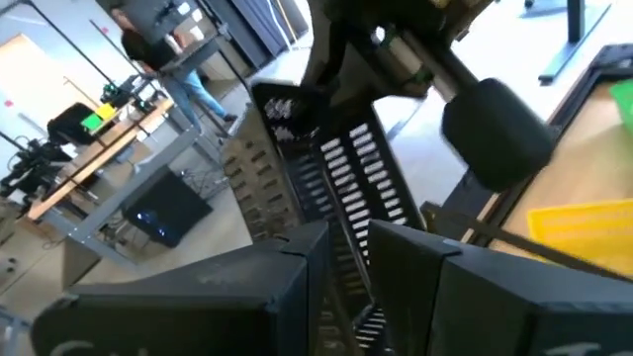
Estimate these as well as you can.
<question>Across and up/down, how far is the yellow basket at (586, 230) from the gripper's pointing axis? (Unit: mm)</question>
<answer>Right: 312 mm / down: 133 mm</answer>
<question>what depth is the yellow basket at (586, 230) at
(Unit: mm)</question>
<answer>About 383 mm</answer>
